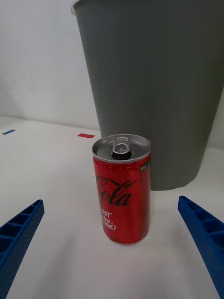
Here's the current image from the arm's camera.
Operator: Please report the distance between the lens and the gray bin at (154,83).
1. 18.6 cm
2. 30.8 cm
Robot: 1
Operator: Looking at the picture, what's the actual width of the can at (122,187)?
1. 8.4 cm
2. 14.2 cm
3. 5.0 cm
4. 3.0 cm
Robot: 3
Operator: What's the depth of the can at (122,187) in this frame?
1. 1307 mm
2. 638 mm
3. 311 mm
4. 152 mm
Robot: 4
